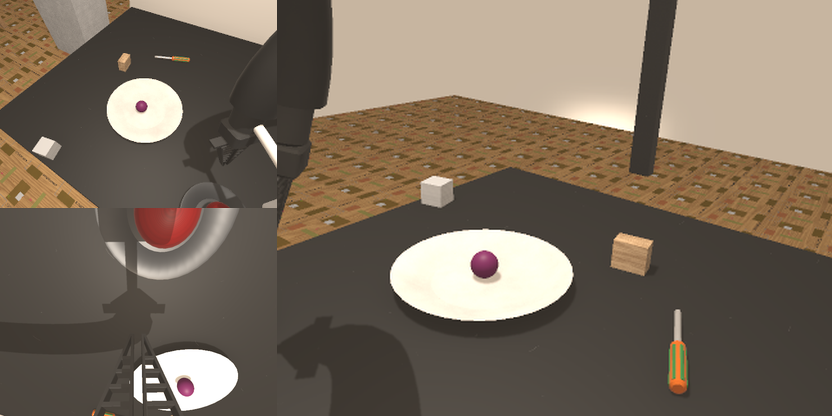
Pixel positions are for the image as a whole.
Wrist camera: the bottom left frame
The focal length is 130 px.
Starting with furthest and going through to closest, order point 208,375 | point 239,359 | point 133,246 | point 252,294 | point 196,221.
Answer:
point 208,375 > point 239,359 > point 252,294 > point 133,246 > point 196,221

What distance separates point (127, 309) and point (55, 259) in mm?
134

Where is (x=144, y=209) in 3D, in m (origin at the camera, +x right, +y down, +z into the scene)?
(0.005, -0.089, 0.115)

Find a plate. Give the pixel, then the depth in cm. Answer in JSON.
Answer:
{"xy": [160, 259], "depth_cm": 18.6}

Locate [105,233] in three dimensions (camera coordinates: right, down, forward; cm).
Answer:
(-4.2, -9.9, 16.6)

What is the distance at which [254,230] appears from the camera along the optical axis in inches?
6.85

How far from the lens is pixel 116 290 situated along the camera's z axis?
8.66 inches

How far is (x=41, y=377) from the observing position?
351 mm

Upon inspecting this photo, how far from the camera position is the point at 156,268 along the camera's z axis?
189 mm

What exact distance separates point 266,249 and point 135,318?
0.720ft

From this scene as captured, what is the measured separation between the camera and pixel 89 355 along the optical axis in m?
0.303

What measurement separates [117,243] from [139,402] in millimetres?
443

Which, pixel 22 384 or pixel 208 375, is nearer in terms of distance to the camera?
pixel 208 375

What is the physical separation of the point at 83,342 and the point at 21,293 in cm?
14.0

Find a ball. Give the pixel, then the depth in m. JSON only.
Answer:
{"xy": [166, 224], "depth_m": 0.115}

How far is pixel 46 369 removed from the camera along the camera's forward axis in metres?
0.332

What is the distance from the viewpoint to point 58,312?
244mm

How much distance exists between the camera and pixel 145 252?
0.602 ft

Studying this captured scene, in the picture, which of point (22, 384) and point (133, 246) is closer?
point (133, 246)
